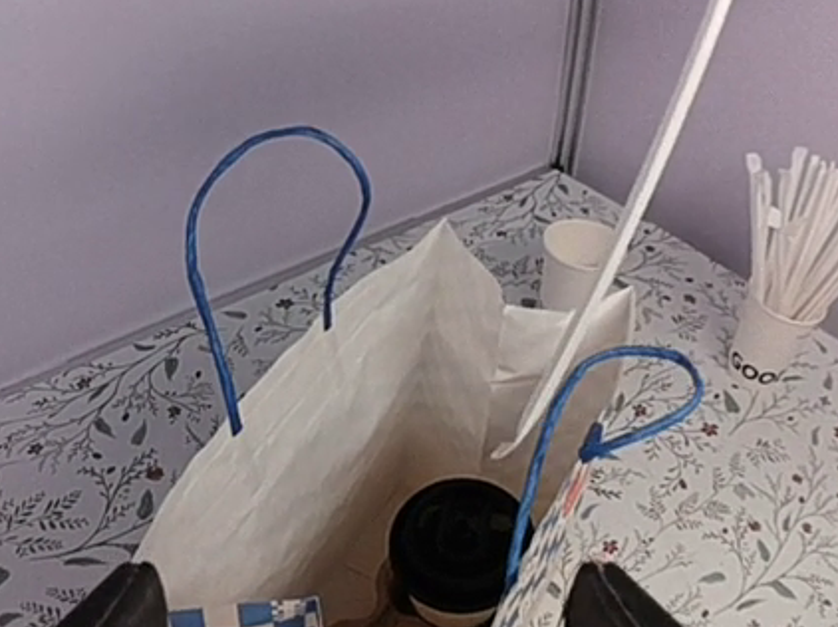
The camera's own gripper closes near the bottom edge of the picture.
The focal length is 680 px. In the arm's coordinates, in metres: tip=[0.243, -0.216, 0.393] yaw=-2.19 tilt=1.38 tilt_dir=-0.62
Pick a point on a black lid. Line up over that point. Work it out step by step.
Black lid: at (453, 530)
Where the gripper would land: below the image
Gap right in the image ≈ 0.058 m
Gap up in the image ≈ 0.165 m
Image right, in the arm's axes = (cos(yaw), sin(yaw)) = (cos(-2.19), sin(-2.19)) = (-0.580, -0.814)
Image up, in the arm's axes = (-sin(yaw), cos(yaw)) = (0.814, -0.580)
Move = gap right × image right + gap up × image up = 0.058 × (-0.580, -0.814) + 0.165 × (0.814, -0.580) = (0.101, -0.143) m
Target = tip + move = (0.243, -0.216) + (0.101, -0.143) = (0.344, -0.359) m
Distance to move = √(0.101² + (-0.143)²) = 0.175 m
Lined up before moving (within 0.02 m)? 0.175 ≥ 0.02, so no
